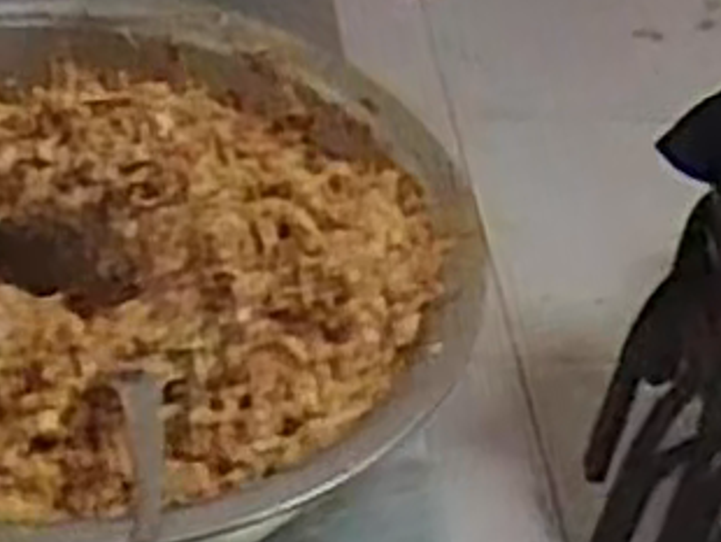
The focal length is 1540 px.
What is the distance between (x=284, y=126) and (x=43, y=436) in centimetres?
22.3

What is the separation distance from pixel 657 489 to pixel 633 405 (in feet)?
0.29

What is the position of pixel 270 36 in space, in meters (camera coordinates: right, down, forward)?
(-0.045, -0.119, 0.779)

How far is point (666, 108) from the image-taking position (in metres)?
2.79

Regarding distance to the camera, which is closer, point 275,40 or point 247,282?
point 247,282

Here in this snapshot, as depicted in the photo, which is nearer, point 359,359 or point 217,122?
point 359,359

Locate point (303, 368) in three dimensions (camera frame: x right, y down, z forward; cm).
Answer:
(-2.3, 3.9, 61.0)

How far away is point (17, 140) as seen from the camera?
2.330 ft

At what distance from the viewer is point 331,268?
64.5 centimetres

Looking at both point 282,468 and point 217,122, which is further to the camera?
point 217,122

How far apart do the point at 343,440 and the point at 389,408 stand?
23mm

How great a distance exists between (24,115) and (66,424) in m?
0.18

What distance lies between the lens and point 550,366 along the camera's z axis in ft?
6.13

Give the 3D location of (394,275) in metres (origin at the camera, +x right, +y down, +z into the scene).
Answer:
(0.014, 0.002, 0.651)

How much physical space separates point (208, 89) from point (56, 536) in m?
0.31

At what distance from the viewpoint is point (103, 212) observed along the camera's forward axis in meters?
0.69

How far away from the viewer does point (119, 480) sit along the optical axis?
595 mm

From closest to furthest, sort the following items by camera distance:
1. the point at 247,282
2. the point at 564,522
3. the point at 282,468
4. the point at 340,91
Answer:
the point at 282,468, the point at 247,282, the point at 340,91, the point at 564,522

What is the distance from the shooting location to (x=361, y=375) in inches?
24.00

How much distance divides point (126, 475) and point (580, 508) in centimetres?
125.9

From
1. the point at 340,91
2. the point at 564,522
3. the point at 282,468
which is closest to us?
the point at 282,468

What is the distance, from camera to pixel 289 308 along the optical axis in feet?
2.07

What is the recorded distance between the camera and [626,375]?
1616 mm
